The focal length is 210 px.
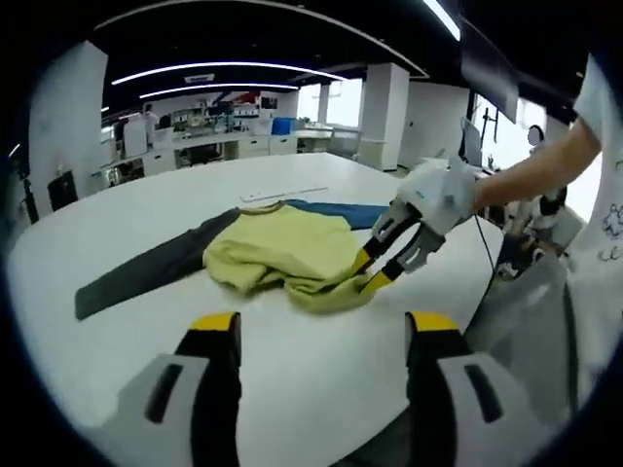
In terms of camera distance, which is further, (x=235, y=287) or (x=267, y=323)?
(x=235, y=287)

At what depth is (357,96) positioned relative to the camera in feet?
16.501

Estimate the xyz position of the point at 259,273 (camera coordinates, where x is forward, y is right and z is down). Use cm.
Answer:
(28.4, -8.9, 6.7)

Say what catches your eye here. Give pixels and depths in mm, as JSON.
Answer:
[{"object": "garment", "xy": [292, 255], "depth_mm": 298}]

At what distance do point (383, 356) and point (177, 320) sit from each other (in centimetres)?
27.6

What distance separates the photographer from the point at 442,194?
0.554ft

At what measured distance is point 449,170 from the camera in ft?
0.540

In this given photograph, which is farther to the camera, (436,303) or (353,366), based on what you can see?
(436,303)

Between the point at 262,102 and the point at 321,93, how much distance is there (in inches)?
92.12

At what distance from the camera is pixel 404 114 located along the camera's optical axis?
4117 mm

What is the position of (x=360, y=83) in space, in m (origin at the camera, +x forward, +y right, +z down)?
(4.830, 1.164, -4.230)

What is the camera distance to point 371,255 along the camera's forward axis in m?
0.274

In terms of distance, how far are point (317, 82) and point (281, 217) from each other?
24.104 ft

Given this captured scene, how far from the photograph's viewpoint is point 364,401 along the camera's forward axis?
157 mm

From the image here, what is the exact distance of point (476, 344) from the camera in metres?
0.207

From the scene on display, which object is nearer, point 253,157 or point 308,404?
point 308,404

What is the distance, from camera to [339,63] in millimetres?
4262

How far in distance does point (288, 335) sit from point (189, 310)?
14.8 centimetres
